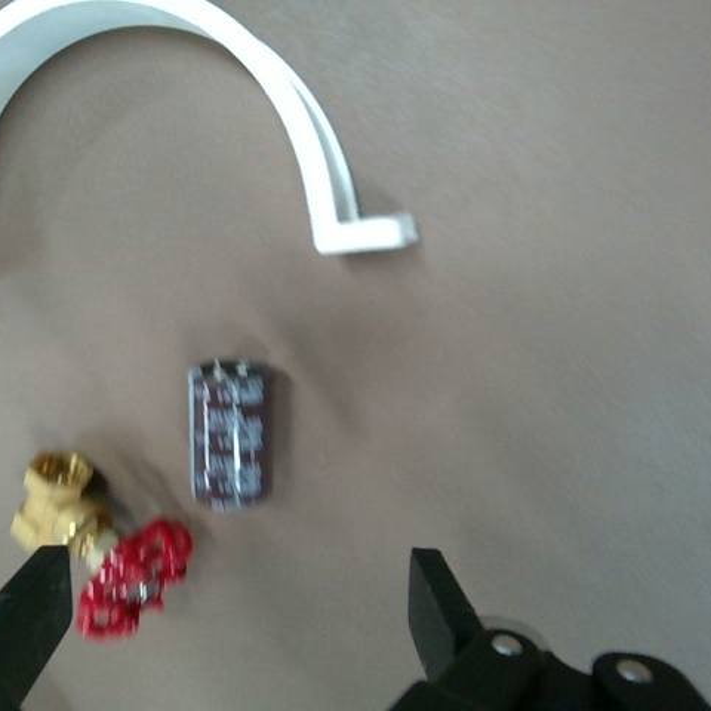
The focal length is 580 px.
fingers closest to the red handle or the brass valve	the red handle
